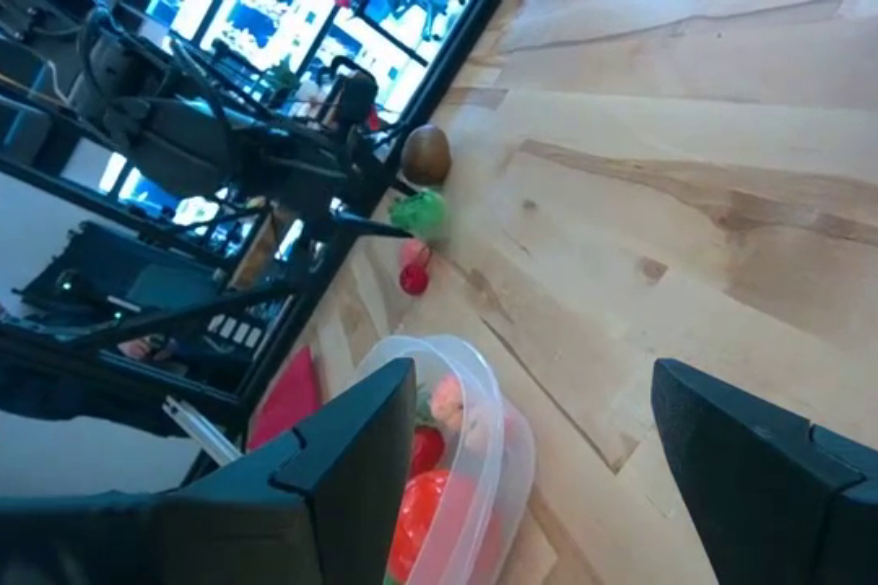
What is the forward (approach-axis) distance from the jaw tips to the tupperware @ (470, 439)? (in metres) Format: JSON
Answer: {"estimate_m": 0.096}
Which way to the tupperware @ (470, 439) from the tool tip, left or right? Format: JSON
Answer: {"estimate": "left"}
